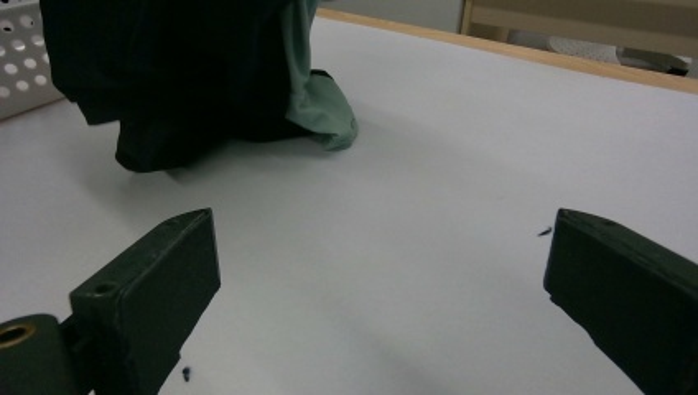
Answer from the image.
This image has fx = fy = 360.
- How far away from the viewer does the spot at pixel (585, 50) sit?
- roughly 157 cm
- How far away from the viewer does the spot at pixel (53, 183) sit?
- roughly 25 cm
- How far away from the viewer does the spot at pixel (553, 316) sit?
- roughly 16 cm
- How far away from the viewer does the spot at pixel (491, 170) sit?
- roughly 24 cm
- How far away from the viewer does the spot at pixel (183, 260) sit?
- roughly 7 cm
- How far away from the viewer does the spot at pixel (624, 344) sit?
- roughly 7 cm
